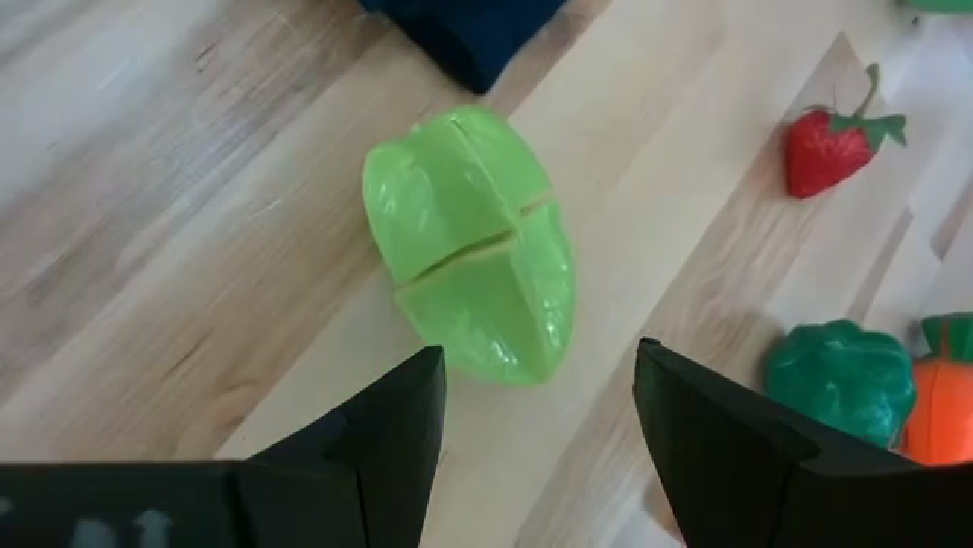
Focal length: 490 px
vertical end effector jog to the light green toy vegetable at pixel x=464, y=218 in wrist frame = Up: 29 millimeters.
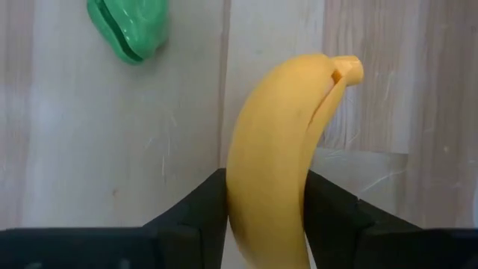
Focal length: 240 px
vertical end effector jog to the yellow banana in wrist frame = Up: 37 millimeters.
